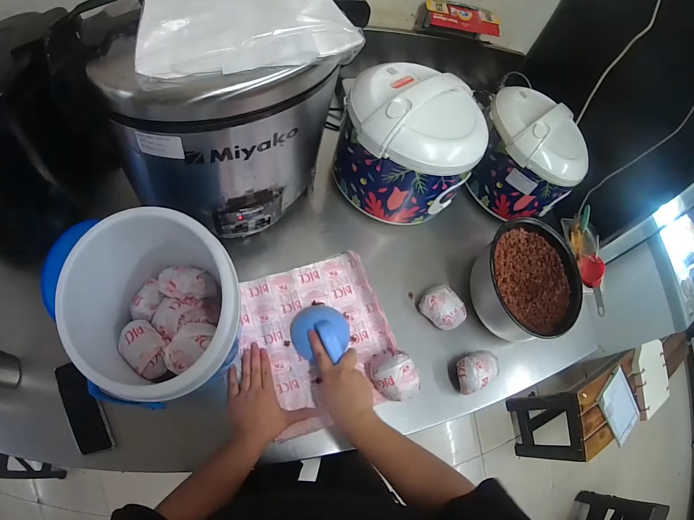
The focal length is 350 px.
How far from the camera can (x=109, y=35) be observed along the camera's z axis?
0.282 metres

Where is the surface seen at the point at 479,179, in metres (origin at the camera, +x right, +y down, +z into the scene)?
(0.284, -0.167, 0.689)

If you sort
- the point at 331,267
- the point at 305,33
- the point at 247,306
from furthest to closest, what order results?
1. the point at 331,267
2. the point at 247,306
3. the point at 305,33

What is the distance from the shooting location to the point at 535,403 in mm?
1274

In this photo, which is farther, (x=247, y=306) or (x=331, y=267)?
(x=331, y=267)

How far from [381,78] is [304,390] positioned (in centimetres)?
53.1

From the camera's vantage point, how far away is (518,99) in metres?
0.595

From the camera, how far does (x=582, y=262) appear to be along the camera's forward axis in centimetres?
64.1

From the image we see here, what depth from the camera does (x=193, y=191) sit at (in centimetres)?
47.0

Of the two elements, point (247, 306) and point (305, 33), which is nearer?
point (305, 33)

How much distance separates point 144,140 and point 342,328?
40.2cm

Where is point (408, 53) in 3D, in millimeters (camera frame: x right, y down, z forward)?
(167, -532, 777)

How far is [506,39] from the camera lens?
0.716 m

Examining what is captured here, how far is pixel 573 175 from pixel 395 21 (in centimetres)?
50.9

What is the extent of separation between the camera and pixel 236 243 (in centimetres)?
61.6

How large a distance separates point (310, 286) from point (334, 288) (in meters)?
0.041

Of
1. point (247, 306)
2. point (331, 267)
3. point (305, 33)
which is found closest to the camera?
point (305, 33)

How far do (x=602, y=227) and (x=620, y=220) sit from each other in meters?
0.075

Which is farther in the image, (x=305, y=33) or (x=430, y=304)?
(x=430, y=304)

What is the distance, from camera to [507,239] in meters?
0.640

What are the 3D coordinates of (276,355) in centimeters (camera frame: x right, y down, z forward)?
(-11.4, 15.7, 54.8)

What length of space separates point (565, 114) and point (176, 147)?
0.723 metres

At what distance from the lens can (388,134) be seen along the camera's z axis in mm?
483
